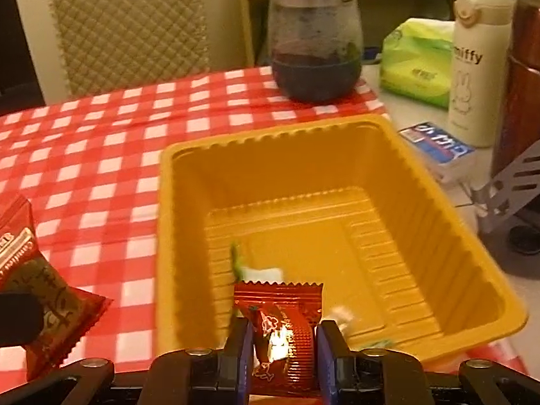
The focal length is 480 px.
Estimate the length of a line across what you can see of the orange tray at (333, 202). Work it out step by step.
Physical size ≈ 22.6 cm
Edge pixels: (158, 229), (480, 244)
Size in the image = sqrt((480 - 158)^2 + (244 - 229)^2) = 322 px
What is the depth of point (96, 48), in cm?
119.6
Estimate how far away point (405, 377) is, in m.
0.09
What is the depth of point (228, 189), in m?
0.45
